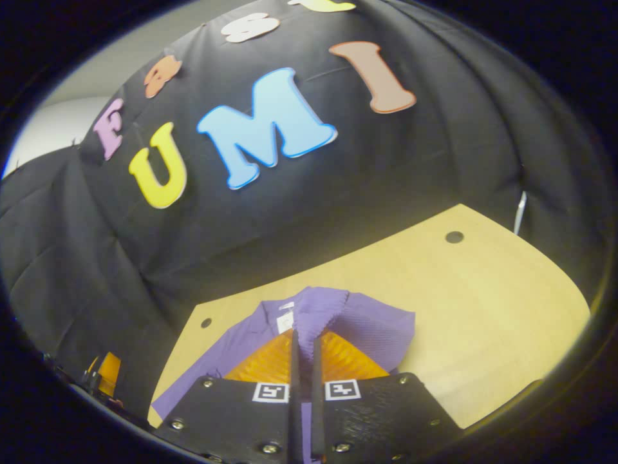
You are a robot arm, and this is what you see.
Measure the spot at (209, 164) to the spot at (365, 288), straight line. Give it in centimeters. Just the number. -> 57.7
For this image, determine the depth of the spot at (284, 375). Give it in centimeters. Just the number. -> 6.8
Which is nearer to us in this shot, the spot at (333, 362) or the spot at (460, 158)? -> spot at (333, 362)
